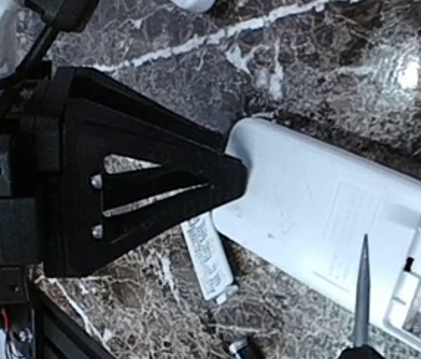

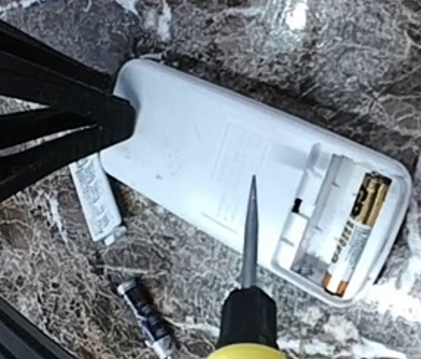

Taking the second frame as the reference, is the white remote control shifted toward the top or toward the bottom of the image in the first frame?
Toward the bottom

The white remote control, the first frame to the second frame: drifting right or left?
Left

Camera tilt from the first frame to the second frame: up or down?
Down

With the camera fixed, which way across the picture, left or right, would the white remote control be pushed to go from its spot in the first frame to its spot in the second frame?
Left

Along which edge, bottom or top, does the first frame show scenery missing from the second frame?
Top

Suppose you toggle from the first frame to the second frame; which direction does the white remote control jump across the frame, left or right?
Left

